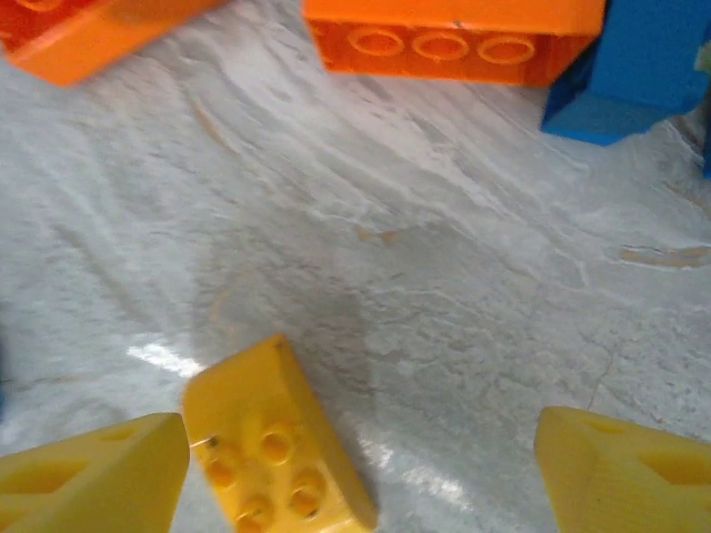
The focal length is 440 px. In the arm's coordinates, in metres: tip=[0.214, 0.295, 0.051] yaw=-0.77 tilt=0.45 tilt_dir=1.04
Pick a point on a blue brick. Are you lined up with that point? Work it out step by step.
Blue brick: pixel (650, 67)
Spot straight below the gripper: (374, 386)
Offset right in the picture ≈ 0.061 m
Offset up in the picture ≈ 0.076 m
Picture right, in the arm's axes = (cos(yaw), sin(yaw)) = (cos(-0.77), sin(-0.77)) = (0.718, -0.696)
Picture up, in the arm's axes = (-sin(yaw), cos(yaw)) = (0.696, 0.718)
Move = offset right * picture right + offset up * picture up = 0.061 * (0.718, -0.696) + 0.076 * (0.696, 0.718) = (0.097, 0.012) m
Goal = tip + move = (0.214, 0.295) + (0.097, 0.012) = (0.311, 0.307) m
Distance to move = sqrt(0.097^2 + 0.012^2) = 0.098 m
Lined up (within 0.02 m)? 0.098 >= 0.02, so no
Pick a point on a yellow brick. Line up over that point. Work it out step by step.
Yellow brick: pixel (272, 444)
Spot straight below the gripper: (374, 386)
Offset right in the picture ≈ -0.024 m
Offset up in the picture ≈ -0.010 m
Picture right, in the arm's axes = (cos(yaw), sin(yaw)) = (cos(-0.77), sin(-0.77)) = (0.718, -0.696)
Picture up, in the arm's axes = (-sin(yaw), cos(yaw)) = (0.696, 0.718)
Move = offset right * picture right + offset up * picture up = -0.024 * (0.718, -0.696) + (-0.010) * (0.696, 0.718) = (-0.024, 0.010) m
Goal = tip + move = (0.214, 0.295) + (-0.024, 0.010) = (0.190, 0.305) m
Distance to move = sqrt((-0.024)^2 + 0.010^2) = 0.026 m
Already lined up (within 0.02 m)? 0.026 >= 0.02, so no
